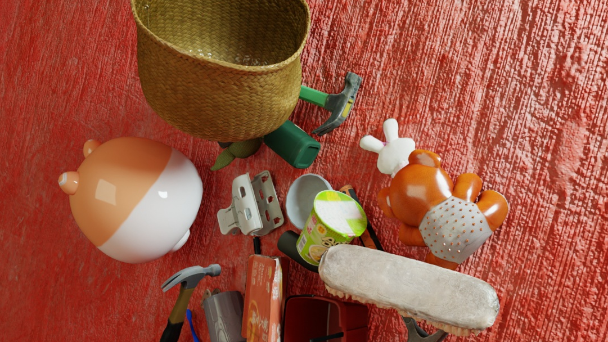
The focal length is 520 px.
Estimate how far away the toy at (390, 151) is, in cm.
87.9
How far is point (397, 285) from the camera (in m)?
0.747
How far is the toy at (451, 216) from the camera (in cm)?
80.0
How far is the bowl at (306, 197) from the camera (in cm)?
96.5
